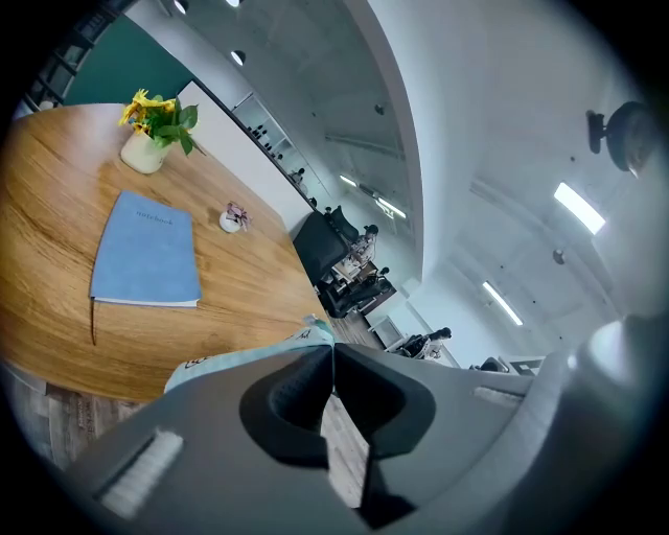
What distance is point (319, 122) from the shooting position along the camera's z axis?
4271mm

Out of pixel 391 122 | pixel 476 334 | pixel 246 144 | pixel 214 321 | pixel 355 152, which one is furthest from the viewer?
pixel 355 152

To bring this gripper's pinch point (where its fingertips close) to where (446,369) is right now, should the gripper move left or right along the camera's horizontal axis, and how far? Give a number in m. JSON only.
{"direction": "right", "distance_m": 0.044}

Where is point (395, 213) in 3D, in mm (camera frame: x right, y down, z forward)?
(1885, -1619, 4598)

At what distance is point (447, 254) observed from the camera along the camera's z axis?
3946 mm

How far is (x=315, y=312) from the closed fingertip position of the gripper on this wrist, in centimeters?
44.5

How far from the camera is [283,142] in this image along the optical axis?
4922 millimetres

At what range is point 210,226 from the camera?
33.1cm

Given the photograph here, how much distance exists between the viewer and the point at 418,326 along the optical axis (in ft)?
12.962

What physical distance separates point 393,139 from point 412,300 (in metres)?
4.198

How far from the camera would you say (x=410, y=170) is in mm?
1662

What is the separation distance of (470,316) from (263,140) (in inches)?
347.75

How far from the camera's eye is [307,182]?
5608 mm

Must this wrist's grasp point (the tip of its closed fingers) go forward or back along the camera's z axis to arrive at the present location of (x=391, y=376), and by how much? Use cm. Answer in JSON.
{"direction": "back", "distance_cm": 4.9}

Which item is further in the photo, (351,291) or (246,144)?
(351,291)

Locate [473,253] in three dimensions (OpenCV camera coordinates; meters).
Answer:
(3.331, -0.296, 3.096)

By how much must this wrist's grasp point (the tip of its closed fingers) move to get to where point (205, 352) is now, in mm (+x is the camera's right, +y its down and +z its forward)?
(-180, 63, 49)

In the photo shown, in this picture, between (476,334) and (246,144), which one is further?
(476,334)

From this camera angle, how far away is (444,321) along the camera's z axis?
369.6 cm

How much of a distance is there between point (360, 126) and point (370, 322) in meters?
5.473

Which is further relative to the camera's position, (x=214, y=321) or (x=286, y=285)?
(x=286, y=285)

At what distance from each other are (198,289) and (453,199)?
318.9 centimetres

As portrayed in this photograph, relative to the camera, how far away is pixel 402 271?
4.642 metres

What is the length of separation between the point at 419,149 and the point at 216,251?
6.198 ft

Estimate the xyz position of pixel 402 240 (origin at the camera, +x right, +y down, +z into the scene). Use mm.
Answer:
(2256, -825, 4966)

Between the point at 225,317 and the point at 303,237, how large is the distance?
1005mm

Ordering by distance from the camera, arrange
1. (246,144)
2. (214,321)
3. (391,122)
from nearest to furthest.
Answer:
1. (214,321)
2. (246,144)
3. (391,122)
